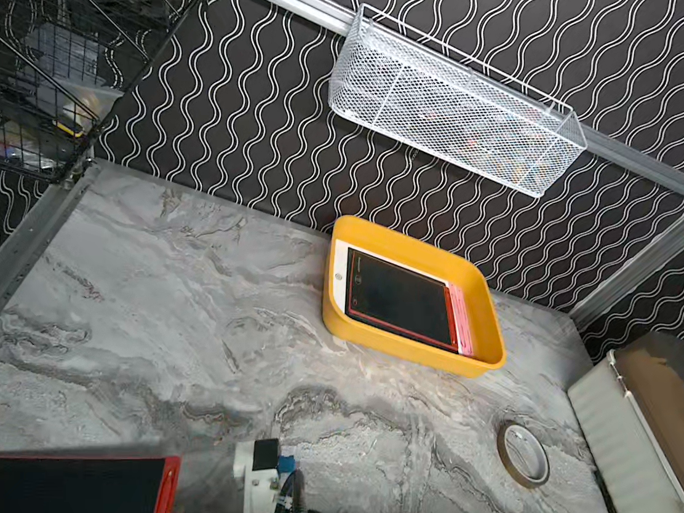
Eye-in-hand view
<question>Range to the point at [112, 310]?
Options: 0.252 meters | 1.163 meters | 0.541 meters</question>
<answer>0.541 meters</answer>
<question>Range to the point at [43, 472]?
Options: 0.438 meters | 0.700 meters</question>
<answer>0.438 meters</answer>
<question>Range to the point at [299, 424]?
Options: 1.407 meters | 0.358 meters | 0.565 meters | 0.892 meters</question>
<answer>0.565 meters</answer>
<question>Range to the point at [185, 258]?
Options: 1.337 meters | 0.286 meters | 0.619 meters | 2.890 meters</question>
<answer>0.619 meters</answer>
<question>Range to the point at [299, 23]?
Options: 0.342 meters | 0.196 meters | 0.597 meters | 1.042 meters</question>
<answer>0.597 meters</answer>
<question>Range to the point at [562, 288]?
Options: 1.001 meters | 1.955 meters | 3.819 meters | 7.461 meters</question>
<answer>1.001 meters</answer>
